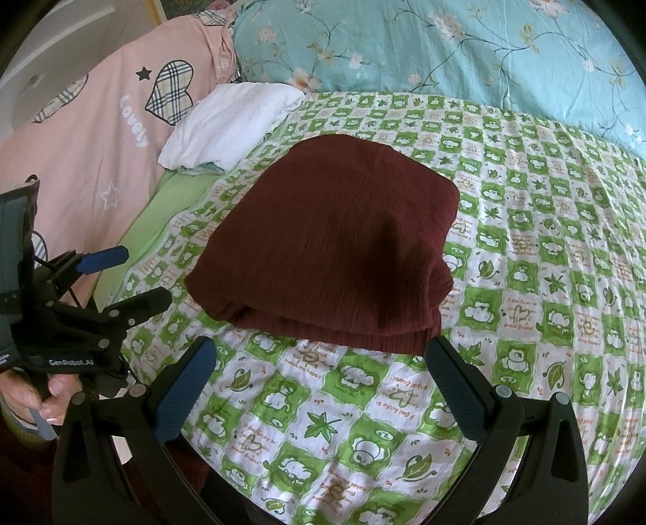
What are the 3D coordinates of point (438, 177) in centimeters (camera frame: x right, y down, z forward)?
(13.0, -9.8, 24.0)

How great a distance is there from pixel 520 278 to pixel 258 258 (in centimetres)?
24.3

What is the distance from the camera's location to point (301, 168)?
9.70 inches

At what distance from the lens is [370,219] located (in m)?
0.184

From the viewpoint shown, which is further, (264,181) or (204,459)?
(264,181)

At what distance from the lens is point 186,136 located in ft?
1.753

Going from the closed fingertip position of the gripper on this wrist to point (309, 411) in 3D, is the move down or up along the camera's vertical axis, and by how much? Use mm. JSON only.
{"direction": "down", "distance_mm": 73}

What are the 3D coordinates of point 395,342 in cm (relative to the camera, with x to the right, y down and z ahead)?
(5.6, 5.6, 17.2)

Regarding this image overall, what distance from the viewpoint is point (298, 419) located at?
0.164m

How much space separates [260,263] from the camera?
0.188 metres

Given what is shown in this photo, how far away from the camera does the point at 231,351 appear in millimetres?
213

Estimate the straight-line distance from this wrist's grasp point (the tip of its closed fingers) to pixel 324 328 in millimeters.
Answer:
61

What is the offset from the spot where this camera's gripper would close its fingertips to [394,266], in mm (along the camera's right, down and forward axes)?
(45, -37, 23)

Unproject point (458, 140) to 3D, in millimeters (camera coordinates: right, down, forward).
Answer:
(231, -212, 333)

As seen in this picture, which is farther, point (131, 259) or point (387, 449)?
point (131, 259)

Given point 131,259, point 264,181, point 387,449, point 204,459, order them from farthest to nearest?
point 131,259, point 264,181, point 204,459, point 387,449

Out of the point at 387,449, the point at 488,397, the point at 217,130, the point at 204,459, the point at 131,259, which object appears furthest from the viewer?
the point at 217,130

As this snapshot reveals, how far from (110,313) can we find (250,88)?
0.698m

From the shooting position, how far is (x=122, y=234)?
0.430 meters

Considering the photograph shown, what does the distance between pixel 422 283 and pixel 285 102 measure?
0.582 meters

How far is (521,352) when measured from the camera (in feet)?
0.466

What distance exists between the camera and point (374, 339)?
0.580 feet

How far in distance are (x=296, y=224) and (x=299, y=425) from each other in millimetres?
160

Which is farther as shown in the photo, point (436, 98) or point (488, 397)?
point (436, 98)

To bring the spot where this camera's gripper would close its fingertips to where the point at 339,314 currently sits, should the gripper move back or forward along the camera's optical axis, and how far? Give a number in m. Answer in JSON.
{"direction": "forward", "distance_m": 0.036}

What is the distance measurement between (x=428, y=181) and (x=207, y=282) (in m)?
0.235

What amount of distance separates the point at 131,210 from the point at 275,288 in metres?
0.513
